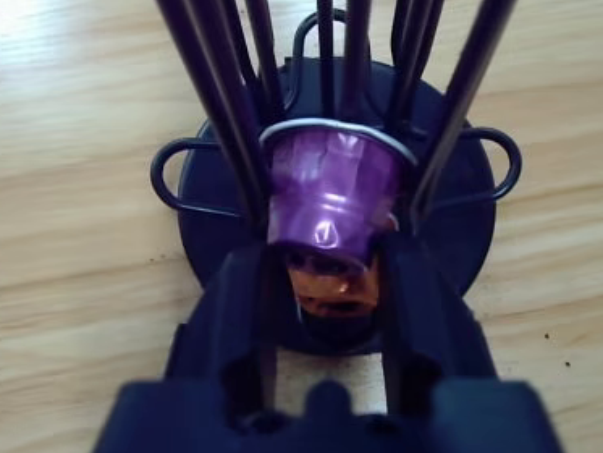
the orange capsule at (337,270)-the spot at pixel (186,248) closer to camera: orange capsule at (337,270)
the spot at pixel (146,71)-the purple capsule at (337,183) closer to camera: purple capsule at (337,183)
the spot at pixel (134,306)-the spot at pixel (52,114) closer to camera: spot at pixel (134,306)
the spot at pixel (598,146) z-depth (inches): 7
